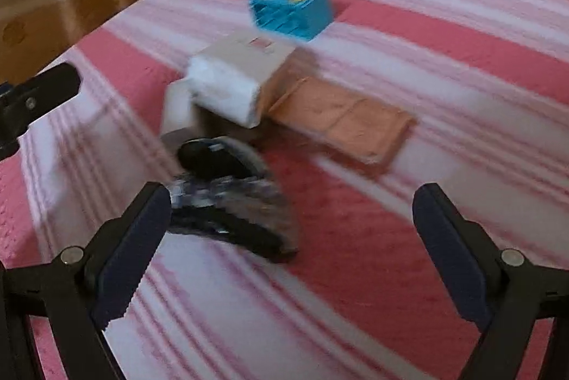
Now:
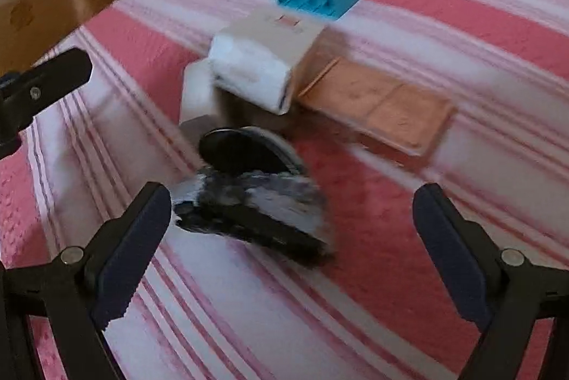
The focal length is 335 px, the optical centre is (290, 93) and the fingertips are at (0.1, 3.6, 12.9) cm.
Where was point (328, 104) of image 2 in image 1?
[295, 118]
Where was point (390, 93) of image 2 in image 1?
[351, 107]
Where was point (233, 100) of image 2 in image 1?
[209, 116]
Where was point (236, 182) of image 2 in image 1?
[209, 186]
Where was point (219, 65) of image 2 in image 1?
[196, 83]
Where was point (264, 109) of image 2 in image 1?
[235, 123]
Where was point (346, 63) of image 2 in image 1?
[314, 81]
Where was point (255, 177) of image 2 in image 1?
[226, 182]
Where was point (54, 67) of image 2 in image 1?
[47, 80]
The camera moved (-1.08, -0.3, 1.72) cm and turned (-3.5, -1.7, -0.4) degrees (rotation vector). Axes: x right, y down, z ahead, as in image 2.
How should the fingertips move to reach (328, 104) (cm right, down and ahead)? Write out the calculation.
Same point in image 1: (295, 118)
Lens distortion: small
Without the rotation = (295, 118) rotated by (3.5, 1.7, 0.4) degrees = (305, 98)
Shift in x = 305 - 328 = -23 px
Pixels from centre = 305 - 290 = 15 px
Depth = (focal length * move right - pixels from centre * move ahead) / shift = (335 * (-1.08) - 15 * 1.72) / (-23) = (-361.8 - 25.8) / (-23) = -387.6 / (-23) = 16.9 cm
Right of the camera = (x - centre x) * depth / focal length = (328 - 290) * 16.9 / 335 = 1.9 cm
Down from the camera = (y - centre y) * depth / focal length = (104 - 93) * 16.9 / 335 = 0.6 cm
Offset = (right, down, depth) - fingertips = (1.9, 0.6, 16.9) - (0.1, 3.6, 12.9) = (1.8, -3.0, 4.0) cm
Between the fingers? no
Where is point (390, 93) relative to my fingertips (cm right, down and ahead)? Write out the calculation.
Same point in image 1: (351, 107)
Lens distortion: small
Without the rotation = (351, 107) rotated by (3.5, 1.7, 0.4) degrees = (361, 87)
Shift in x = 361 - 390 = -29 px
Pixels from centre = 361 - 290 = 71 px
Depth = (focal length * move right - pixels from centre * move ahead) / shift = (335 * (-1.08) - 71 * 1.72) / (-29) = (-361.8 - 122.12) / (-29) = -483.92 / (-29) = 16.7 cm
Right of the camera = (x - centre x) * depth / focal length = (390 - 290) * 16.7 / 335 = 5.0 cm
Down from the camera = (y - centre y) * depth / focal length = (93 - 93) * 16.7 / 335 = 0.0 cm
Offset = (right, down, depth) - fingertips = (5.0, 0.0, 16.7) - (0.1, 3.6, 12.9) = (4.9, -3.6, 3.8) cm
Between the fingers? no
